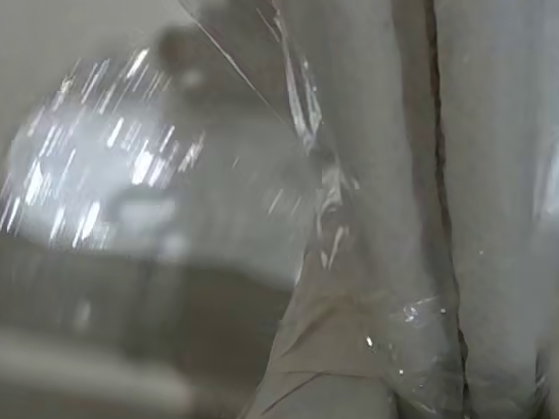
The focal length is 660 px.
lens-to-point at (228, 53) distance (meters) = 0.414
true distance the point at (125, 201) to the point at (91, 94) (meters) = 0.066
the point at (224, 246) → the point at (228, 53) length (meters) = 0.118
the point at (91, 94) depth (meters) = 0.412
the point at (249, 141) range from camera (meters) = 0.406
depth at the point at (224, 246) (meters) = 0.418
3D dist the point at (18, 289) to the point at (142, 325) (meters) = 0.068
